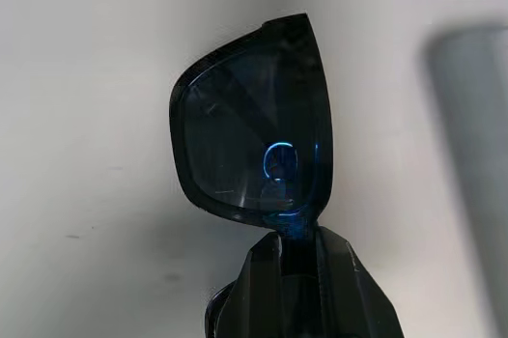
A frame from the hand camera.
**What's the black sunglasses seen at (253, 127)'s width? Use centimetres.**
5.3 cm.

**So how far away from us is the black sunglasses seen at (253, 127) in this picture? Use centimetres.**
12.1 cm.

